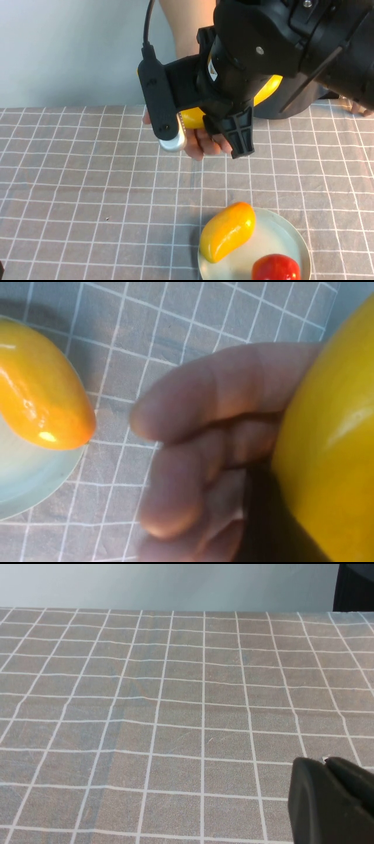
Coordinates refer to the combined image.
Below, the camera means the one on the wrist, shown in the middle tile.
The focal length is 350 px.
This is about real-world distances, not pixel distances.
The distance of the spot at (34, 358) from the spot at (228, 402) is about 21 cm.
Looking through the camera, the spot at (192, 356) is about 43 cm away.
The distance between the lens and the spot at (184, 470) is 9 cm.
